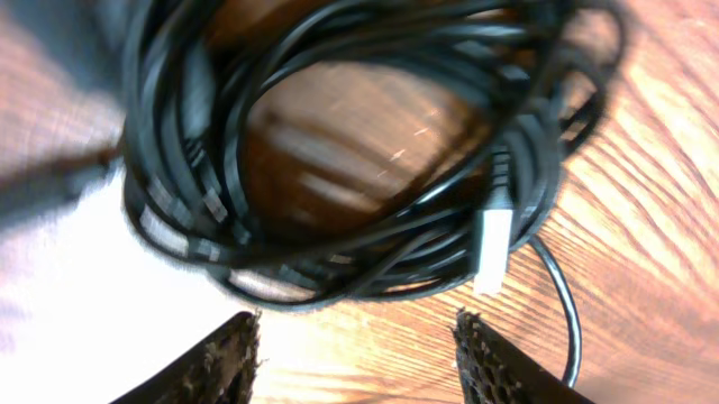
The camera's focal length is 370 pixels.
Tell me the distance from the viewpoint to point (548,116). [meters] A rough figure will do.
About 0.09 meters.
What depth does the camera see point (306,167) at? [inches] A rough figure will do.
Its depth is about 4 inches.
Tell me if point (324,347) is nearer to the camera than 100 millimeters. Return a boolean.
False
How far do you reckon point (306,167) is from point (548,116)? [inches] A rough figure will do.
My estimate is 3 inches.
